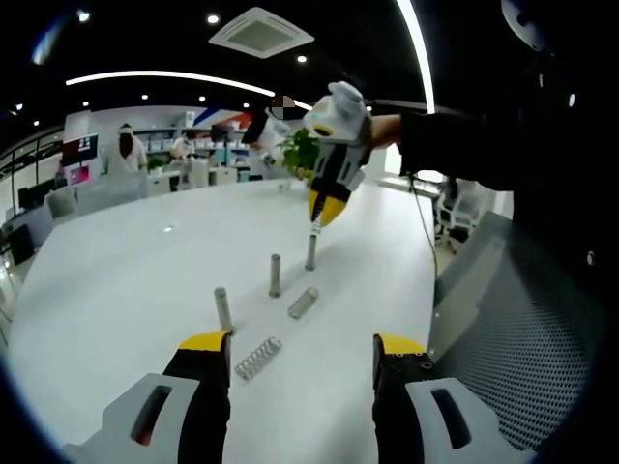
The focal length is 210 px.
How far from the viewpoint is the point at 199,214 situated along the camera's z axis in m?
0.594

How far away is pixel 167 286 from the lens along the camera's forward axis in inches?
9.67

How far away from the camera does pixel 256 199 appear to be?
0.837 metres

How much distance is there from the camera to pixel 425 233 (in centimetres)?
59.2

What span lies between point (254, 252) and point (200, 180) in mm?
2648

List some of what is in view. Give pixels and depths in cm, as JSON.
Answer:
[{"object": "pins", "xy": [276, 275], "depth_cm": 25.2}]

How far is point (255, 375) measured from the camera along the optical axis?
0.150m

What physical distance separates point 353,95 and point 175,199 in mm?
879

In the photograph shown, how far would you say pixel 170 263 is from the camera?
305 millimetres

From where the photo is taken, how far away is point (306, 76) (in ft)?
10.594

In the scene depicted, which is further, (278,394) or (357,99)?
(357,99)

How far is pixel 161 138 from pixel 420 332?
494.9cm

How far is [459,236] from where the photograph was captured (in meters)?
2.678

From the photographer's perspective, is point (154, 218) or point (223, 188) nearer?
point (154, 218)

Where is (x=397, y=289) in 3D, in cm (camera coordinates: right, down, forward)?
(14.4, 8.1, 29.6)

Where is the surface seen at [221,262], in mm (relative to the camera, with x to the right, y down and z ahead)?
(-148, 41, 331)

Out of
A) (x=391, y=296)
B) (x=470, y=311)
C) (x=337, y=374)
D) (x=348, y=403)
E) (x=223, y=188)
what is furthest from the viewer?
(x=223, y=188)

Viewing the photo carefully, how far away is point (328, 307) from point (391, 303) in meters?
0.094
